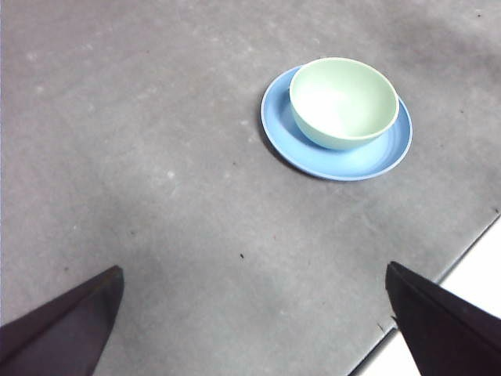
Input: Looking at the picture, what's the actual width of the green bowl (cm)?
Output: 14 centimetres
